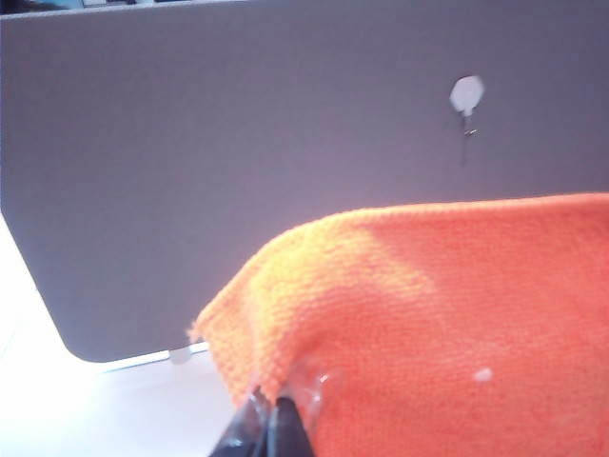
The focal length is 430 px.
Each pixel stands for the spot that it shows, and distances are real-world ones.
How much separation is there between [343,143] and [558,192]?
0.263m

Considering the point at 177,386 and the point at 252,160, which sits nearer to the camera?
the point at 252,160

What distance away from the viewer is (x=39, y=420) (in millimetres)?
417

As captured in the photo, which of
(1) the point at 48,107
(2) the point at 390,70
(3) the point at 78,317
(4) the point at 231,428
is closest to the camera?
(4) the point at 231,428

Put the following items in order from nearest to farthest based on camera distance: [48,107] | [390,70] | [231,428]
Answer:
1. [231,428]
2. [48,107]
3. [390,70]

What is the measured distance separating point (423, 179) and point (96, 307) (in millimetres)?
340

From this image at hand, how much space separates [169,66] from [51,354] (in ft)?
1.207

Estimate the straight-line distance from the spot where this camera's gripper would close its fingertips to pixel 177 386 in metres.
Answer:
0.391

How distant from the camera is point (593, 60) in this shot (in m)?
0.414

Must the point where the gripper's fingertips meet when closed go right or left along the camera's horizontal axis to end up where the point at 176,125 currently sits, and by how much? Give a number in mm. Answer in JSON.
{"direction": "left", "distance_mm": 101}

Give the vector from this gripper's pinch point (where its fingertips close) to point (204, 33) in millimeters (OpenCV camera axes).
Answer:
(-72, -184, 229)

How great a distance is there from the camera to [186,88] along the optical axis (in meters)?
0.339

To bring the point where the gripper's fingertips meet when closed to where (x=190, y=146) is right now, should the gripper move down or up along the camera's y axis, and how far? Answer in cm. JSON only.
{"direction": "up", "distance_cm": 10.7}

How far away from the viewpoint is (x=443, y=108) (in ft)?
1.311

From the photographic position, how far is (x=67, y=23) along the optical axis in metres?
0.300

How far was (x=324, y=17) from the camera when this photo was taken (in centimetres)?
34.0

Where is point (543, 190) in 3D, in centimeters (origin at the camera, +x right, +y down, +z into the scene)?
(25.3, -4.2, 47.5)

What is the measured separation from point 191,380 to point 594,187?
19.28 inches

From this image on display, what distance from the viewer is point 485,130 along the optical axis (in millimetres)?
422

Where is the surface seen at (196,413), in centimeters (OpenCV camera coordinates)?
(-11.0, 17.5, 41.3)

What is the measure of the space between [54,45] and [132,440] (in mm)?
332

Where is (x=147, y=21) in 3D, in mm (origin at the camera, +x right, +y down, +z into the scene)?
(-119, -149, 311)

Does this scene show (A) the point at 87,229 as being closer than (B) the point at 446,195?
Yes

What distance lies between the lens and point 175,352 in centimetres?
46.4

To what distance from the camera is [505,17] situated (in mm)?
375

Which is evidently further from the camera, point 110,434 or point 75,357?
point 75,357

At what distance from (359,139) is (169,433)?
0.319 meters
